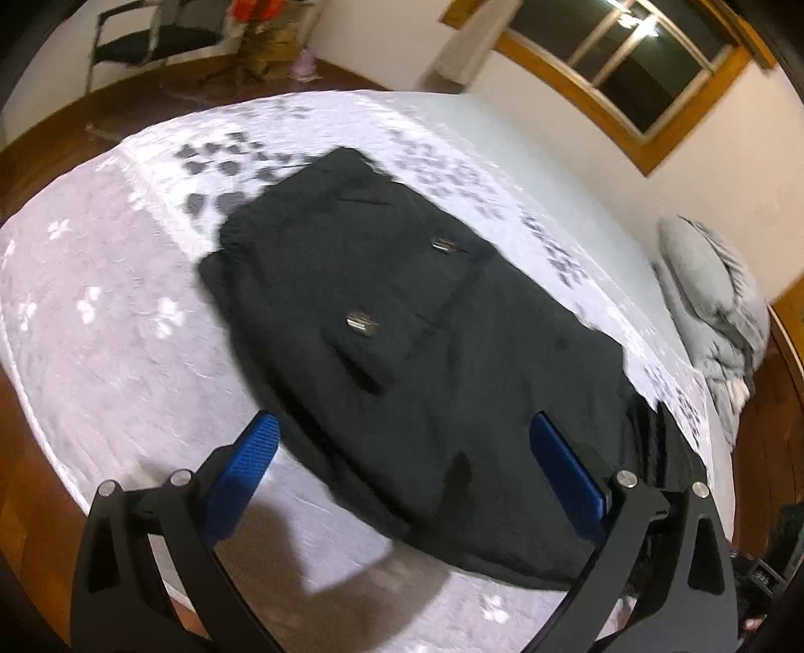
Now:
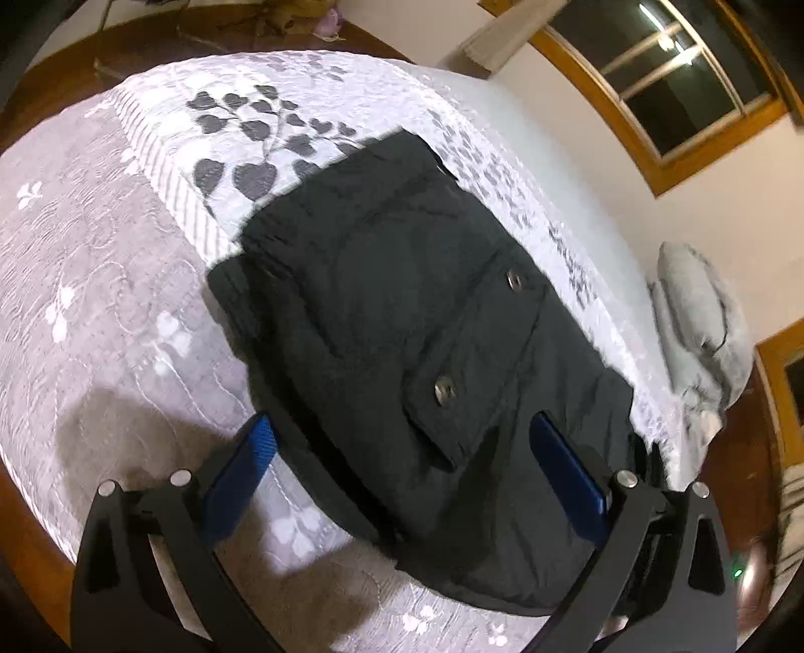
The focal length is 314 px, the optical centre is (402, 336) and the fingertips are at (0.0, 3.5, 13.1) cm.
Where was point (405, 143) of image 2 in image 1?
[341, 156]
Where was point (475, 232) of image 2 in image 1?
[404, 213]
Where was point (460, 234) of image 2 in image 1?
[390, 216]
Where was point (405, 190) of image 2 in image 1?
[336, 186]
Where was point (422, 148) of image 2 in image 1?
[355, 158]
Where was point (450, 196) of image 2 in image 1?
[383, 189]
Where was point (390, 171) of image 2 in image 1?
[324, 175]
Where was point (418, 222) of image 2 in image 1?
[349, 210]
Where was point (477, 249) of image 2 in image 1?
[407, 225]
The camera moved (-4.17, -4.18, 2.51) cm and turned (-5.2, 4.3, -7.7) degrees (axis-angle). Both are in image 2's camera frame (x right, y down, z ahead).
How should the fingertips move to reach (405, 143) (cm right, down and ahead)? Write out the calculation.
Same point in image 1: (341, 156)
Lens distortion: too large to triangulate
Depth ≈ 15.8 cm
Right of the camera ≈ 0.1 cm
Down from the camera ≈ -11.2 cm
From the fingertips = (right, down, depth) - fingertips = (0.1, -11.2, 15.8) - (0.0, 3.5, 13.1) = (0.1, -14.7, 2.7) cm
Between the fingers? no
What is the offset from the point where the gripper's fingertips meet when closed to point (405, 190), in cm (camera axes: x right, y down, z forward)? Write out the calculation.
Same point in image 1: (336, 186)
Lens distortion: too large to triangulate
Depth ≈ 14.1 cm
Right of the camera ≈ 0.1 cm
Down from the camera ≈ -7.1 cm
From the fingertips = (right, down, depth) - fingertips = (0.1, -7.1, 14.1) - (0.0, 3.5, 13.1) = (0.1, -10.6, 1.0) cm
Between the fingers? no
